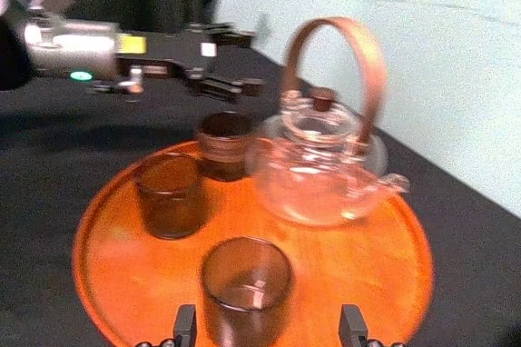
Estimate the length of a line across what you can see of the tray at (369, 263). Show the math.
Physical size ≈ 29.2 cm
Opposite edges: (72, 261), (424, 312)
Size in pixels = √((424 - 72)² + (312 - 261)²) = 356 px
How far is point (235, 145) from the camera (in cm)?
39.4
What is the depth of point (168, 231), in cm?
34.0
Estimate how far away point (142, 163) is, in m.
0.345
